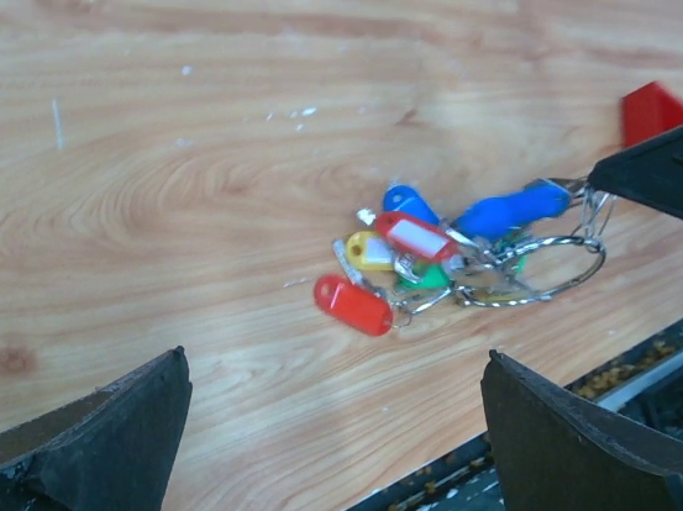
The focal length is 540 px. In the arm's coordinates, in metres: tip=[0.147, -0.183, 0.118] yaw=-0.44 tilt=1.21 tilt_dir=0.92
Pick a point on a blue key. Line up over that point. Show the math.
Blue key: at (402, 200)
Going straight down, the gripper lands at: (211, 393)
Gap right in the picture ≈ 0.096 m
Gap up in the picture ≈ 0.113 m
Picture right, in the arm's axes = (cos(yaw), sin(yaw)) = (cos(-0.44), sin(-0.44)) = (0.905, -0.426)
Picture up, in the arm's axes = (-sin(yaw), cos(yaw)) = (0.426, 0.905)
Move = gap right × picture right + gap up × picture up = 0.096 × (0.905, -0.426) + 0.113 × (0.426, 0.905) = (0.135, 0.061) m
Goal = tip + move = (0.147, -0.183) + (0.135, 0.061) = (0.282, -0.122) m
Distance to move = √(0.135² + 0.061²) = 0.148 m
Lined up to begin with (within 0.02 m)? 0.148 ≥ 0.02, so no
